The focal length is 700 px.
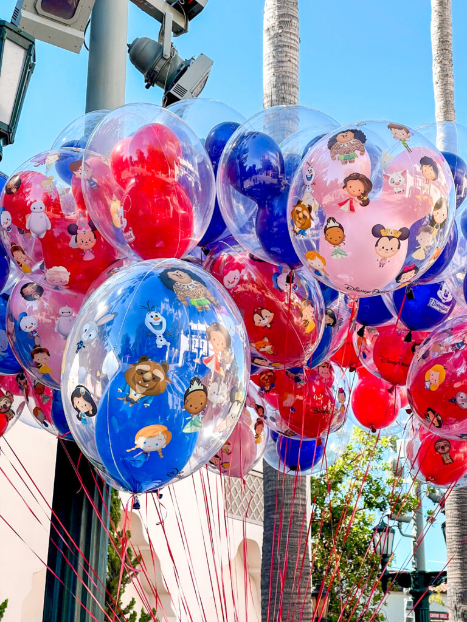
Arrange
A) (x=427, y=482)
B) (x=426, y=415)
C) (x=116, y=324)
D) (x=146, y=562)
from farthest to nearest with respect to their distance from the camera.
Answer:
(x=146, y=562), (x=427, y=482), (x=426, y=415), (x=116, y=324)

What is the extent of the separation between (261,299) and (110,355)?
1159 mm

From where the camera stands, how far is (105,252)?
10.5ft

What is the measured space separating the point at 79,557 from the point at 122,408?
194cm

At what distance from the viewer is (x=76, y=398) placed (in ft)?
7.77

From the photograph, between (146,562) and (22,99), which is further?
(146,562)

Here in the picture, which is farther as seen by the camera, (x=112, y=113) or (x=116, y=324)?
(x=112, y=113)

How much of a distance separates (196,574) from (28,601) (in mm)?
4107

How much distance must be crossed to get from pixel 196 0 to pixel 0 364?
9.40 ft

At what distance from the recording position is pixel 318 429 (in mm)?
4035

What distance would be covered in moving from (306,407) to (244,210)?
1.31 meters

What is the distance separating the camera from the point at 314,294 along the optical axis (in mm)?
3428

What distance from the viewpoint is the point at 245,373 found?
2525mm

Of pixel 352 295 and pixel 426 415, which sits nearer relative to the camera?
pixel 352 295

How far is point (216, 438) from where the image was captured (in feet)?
8.00

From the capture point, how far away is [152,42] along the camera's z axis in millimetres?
4750

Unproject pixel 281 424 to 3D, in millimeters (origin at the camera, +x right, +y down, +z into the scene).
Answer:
(278, 653, 4051)

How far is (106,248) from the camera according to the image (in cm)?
319

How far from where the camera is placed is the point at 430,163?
2768 mm

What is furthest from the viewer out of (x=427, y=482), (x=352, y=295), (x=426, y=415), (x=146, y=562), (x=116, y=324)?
(x=146, y=562)

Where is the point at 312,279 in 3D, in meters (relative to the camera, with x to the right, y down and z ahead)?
(0.38, -0.15, 3.44)

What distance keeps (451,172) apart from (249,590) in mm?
12851

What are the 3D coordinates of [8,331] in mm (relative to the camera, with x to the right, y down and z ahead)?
(-1086, 101, 3400)
